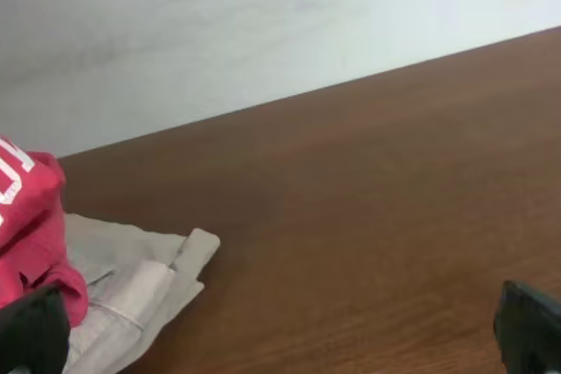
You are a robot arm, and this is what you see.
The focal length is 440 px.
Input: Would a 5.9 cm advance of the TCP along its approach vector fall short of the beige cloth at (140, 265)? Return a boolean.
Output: true
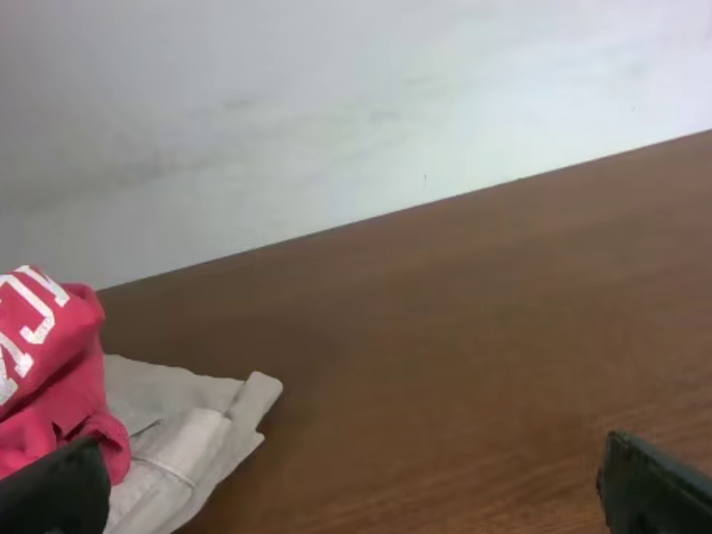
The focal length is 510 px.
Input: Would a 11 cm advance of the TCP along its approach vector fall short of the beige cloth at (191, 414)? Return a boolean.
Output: true
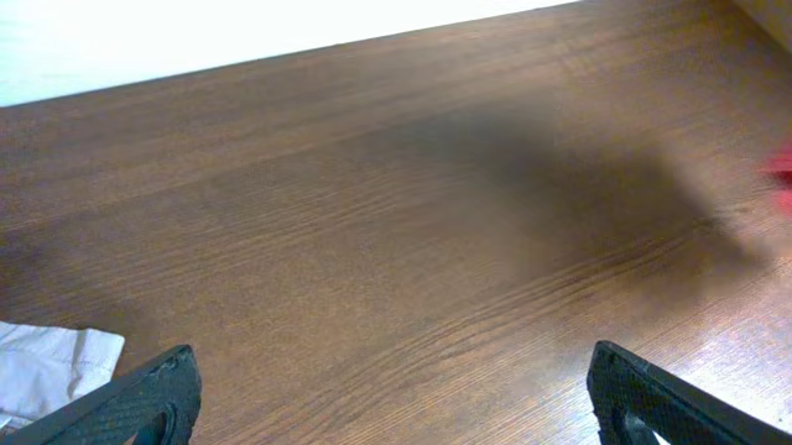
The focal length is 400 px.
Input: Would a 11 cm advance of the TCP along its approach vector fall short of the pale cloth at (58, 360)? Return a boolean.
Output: true
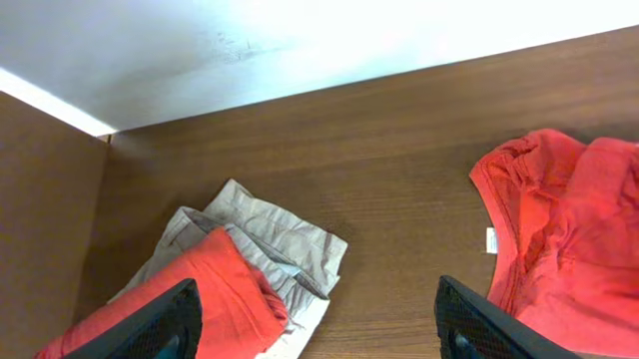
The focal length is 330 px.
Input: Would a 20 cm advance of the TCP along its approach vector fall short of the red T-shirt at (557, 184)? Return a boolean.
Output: true
